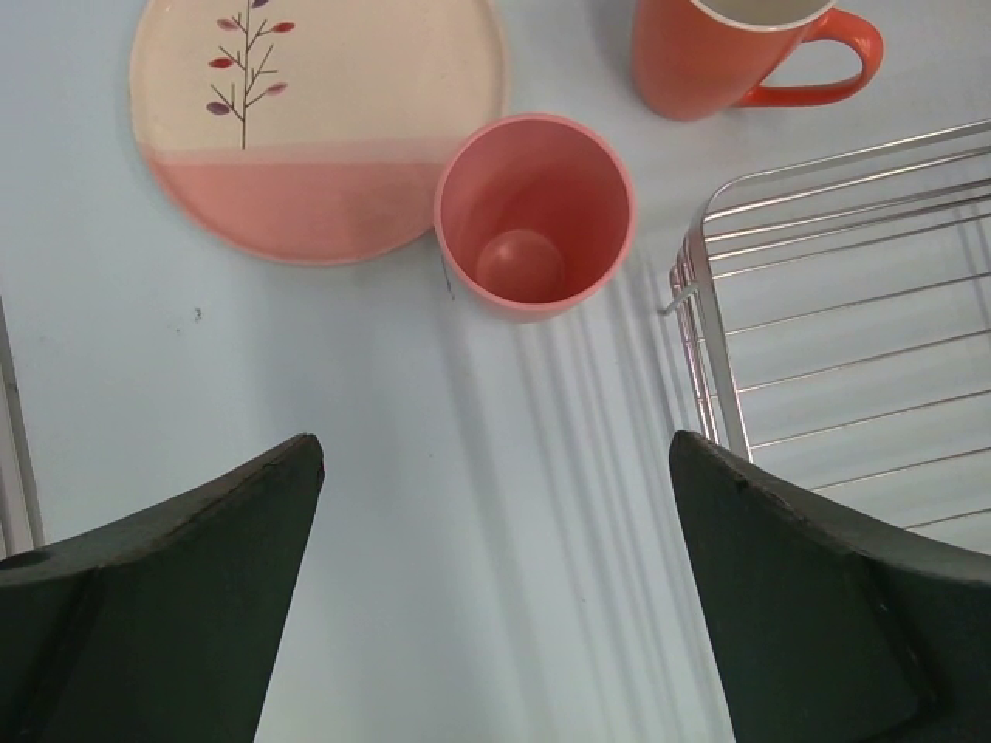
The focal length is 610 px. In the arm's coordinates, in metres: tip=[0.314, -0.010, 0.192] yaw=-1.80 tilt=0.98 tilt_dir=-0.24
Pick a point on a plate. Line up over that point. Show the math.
Plate: pixel (301, 124)
Where the gripper would land: (496, 441)
Offset right in the image ≈ -0.107 m
Offset up in the image ≈ 0.177 m
Image right, in the arm's axes = (cos(yaw), sin(yaw)) = (cos(-1.80), sin(-1.80)) = (-0.227, -0.974)
Image up, in the arm's axes = (-sin(yaw), cos(yaw)) = (0.974, -0.227)
Move = offset right * image right + offset up * image up = -0.107 * (-0.227, -0.974) + 0.177 * (0.974, -0.227) = (0.197, 0.064) m
Target = tip + move = (0.314, -0.010) + (0.197, 0.064) = (0.511, 0.054) m
Length of the move = sqrt(0.197^2 + 0.064^2) = 0.207 m
Lined up before moving (within 0.02 m)? 0.207 >= 0.02, so no
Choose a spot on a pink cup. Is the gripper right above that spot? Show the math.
Pink cup: pixel (534, 194)
Where the gripper would land: (496, 441)
Offset right in the image ≈ 0.020 m
Offset up in the image ≈ 0.120 m
Image right, in the arm's axes = (cos(yaw), sin(yaw)) = (cos(-1.80), sin(-1.80)) = (-0.227, -0.974)
Image up, in the arm's axes = (-sin(yaw), cos(yaw)) = (0.974, -0.227)
Move = offset right * image right + offset up * image up = 0.020 * (-0.227, -0.974) + 0.120 * (0.974, -0.227) = (0.112, -0.047) m
Target = tip + move = (0.314, -0.010) + (0.112, -0.047) = (0.426, -0.057) m
Length of the move = sqrt(0.112^2 + (-0.047)^2) = 0.121 m
Lined up (within 0.02 m)? 0.121 >= 0.02, so no
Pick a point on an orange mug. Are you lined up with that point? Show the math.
Orange mug: pixel (703, 53)
Where the gripper would land: (496, 441)
Offset right in the image ≈ 0.094 m
Offset up in the image ≈ 0.172 m
Image right, in the arm's axes = (cos(yaw), sin(yaw)) = (cos(-1.80), sin(-1.80)) = (-0.227, -0.974)
Image up, in the arm's axes = (-sin(yaw), cos(yaw)) = (0.974, -0.227)
Move = offset right * image right + offset up * image up = 0.094 * (-0.227, -0.974) + 0.172 * (0.974, -0.227) = (0.146, -0.131) m
Target = tip + move = (0.314, -0.010) + (0.146, -0.131) = (0.460, -0.141) m
Length of the move = sqrt(0.146^2 + (-0.131)^2) = 0.196 m
Lined up (within 0.02 m)? 0.196 >= 0.02, so no
